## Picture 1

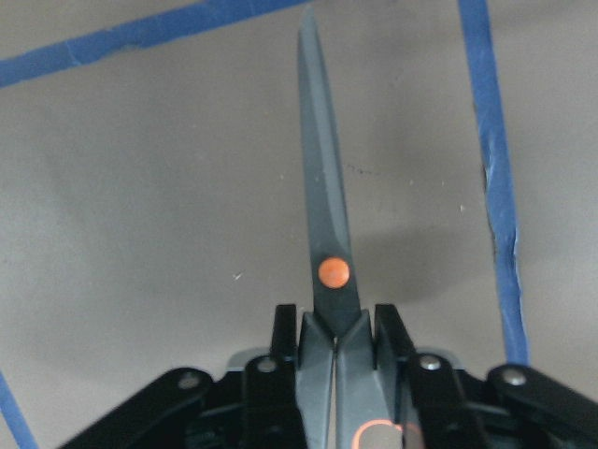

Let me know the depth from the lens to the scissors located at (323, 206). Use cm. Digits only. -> 13.9
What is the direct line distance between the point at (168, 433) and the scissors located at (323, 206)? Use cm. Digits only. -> 7.6
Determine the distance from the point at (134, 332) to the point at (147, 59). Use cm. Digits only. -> 11.5
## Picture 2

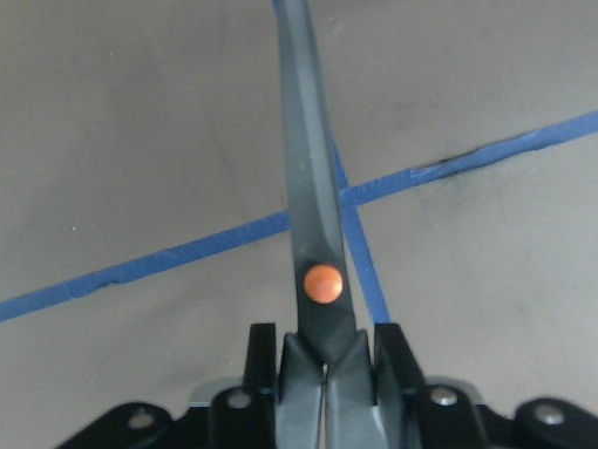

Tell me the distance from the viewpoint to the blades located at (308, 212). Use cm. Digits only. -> 14.0
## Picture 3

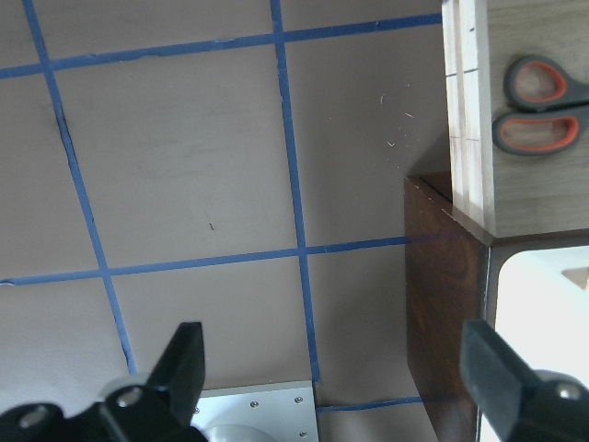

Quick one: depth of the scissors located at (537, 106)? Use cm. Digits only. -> 33.3
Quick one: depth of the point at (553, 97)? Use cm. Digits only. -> 33.0
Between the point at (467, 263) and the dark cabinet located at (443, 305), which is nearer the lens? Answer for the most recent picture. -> point at (467, 263)
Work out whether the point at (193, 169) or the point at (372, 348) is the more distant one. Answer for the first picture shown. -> point at (193, 169)
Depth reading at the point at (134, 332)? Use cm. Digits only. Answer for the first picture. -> 19.4
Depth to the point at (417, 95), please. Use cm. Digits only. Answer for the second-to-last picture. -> 25.4
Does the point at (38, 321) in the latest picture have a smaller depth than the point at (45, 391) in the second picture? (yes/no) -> No
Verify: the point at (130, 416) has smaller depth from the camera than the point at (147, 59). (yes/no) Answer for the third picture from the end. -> Yes
